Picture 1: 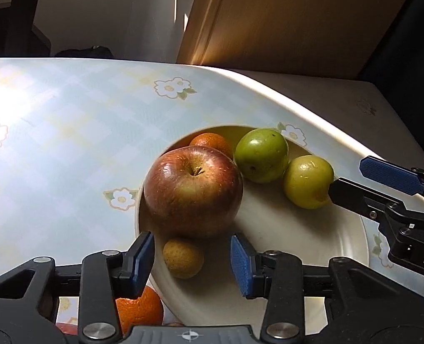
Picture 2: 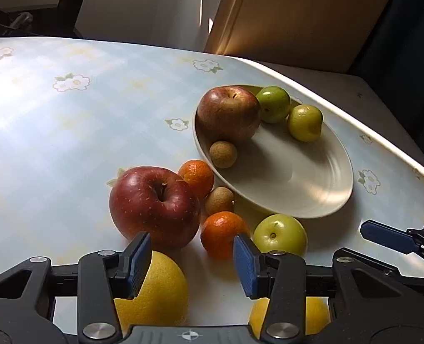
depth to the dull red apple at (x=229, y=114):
293mm.
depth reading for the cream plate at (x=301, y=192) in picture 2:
326mm.
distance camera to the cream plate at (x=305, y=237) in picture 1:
254mm.
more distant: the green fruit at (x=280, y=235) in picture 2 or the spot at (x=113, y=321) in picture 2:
The green fruit at (x=280, y=235) in picture 2.
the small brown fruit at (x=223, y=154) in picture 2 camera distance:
298mm.
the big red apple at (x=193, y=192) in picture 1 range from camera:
184mm.
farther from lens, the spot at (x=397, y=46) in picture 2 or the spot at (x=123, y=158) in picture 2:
The spot at (x=397, y=46) in picture 2.
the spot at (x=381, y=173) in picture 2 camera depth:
406mm.
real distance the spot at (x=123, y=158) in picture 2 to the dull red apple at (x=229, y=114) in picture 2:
110mm.
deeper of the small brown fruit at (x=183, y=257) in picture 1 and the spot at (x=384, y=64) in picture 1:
The spot at (x=384, y=64) in picture 1.
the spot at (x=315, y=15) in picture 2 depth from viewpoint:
489mm.
